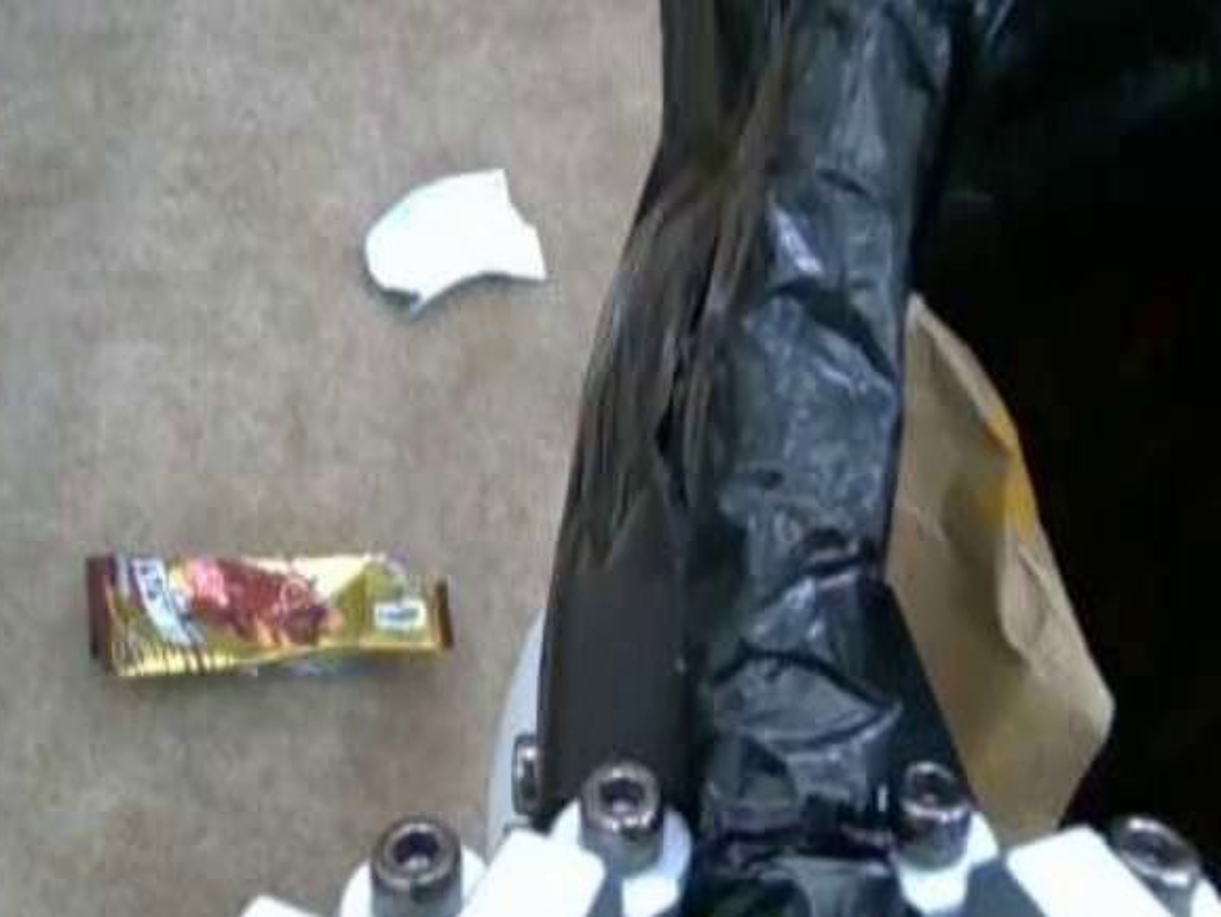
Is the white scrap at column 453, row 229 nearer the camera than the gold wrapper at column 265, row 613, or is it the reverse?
The gold wrapper.

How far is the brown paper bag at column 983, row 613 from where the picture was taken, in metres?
About 0.199 metres.

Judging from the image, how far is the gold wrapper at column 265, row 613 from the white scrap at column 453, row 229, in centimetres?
About 28.7 centimetres.

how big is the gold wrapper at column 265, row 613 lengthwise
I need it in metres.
About 0.195 metres.

